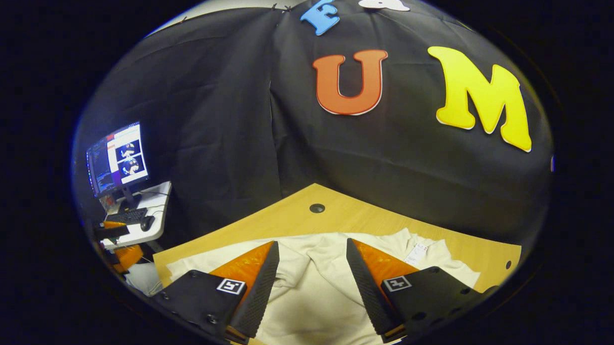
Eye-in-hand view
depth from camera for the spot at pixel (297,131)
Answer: around 722 millimeters
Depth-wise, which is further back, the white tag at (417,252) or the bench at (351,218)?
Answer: the bench
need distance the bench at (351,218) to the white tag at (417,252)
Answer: around 246 millimeters
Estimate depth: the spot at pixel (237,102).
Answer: around 687 millimeters
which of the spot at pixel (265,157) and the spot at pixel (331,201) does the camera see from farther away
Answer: the spot at pixel (265,157)
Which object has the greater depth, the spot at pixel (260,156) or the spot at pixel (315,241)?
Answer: the spot at pixel (260,156)
